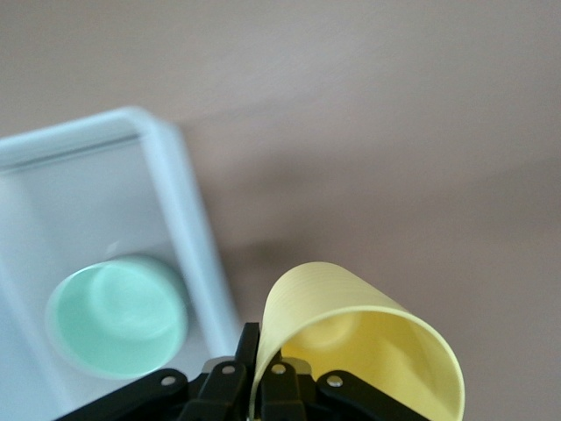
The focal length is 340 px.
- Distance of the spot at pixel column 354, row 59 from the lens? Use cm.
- ~28.9 cm.
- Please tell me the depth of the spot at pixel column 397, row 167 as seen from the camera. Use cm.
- ~31.6 cm.
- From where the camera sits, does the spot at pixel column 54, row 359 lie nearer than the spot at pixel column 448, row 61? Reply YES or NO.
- NO.
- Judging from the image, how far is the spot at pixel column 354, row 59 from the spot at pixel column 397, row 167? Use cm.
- ~10.4 cm.
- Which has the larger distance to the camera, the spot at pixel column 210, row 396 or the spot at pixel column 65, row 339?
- The spot at pixel column 65, row 339.
